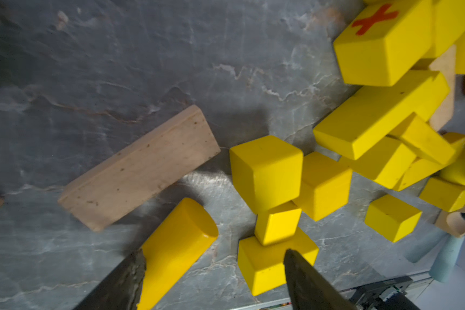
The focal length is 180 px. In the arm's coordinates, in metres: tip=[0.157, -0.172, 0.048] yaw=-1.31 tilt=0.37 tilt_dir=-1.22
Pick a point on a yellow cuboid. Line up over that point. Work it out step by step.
Yellow cuboid: at (264, 263)
Where the gripper would land: (203, 247)
Offset right in the picture ≈ 0.047 m
Offset up in the picture ≈ -0.035 m
Picture right, in the arm's axes = (cos(yaw), sin(yaw)) = (cos(-1.31), sin(-1.31)) = (0.258, -0.966)
Picture up, in the arm's axes = (-sin(yaw), cos(yaw)) = (0.966, 0.258)
Move = offset right × picture right + offset up × picture up = 0.047 × (0.258, -0.966) + (-0.035) × (0.966, 0.258) = (-0.022, -0.054) m
Target = tip + move = (0.157, -0.172) + (-0.022, -0.054) = (0.135, -0.226) m
Distance to move = √((-0.022)² + (-0.054)²) = 0.058 m
Lined up before moving (within 0.02 m)? 0.058 ≥ 0.02, so no
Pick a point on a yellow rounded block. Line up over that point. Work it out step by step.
Yellow rounded block: at (175, 246)
Where the gripper would land: (203, 247)
Offset right in the picture ≈ -0.015 m
Offset up in the picture ≈ 0.003 m
Picture right, in the arm's axes = (cos(yaw), sin(yaw)) = (cos(-1.31), sin(-1.31)) = (0.258, -0.966)
Picture up, in the arm's axes = (-sin(yaw), cos(yaw)) = (0.966, 0.258)
Move = offset right × picture right + offset up × picture up = -0.015 × (0.258, -0.966) + 0.003 × (0.966, 0.258) = (-0.001, 0.015) m
Target = tip + move = (0.157, -0.172) + (-0.001, 0.015) = (0.156, -0.157) m
Distance to move = √((-0.001)² + 0.015²) = 0.015 m
Lined up before moving (within 0.02 m)? 0.015 < 0.02, so yes
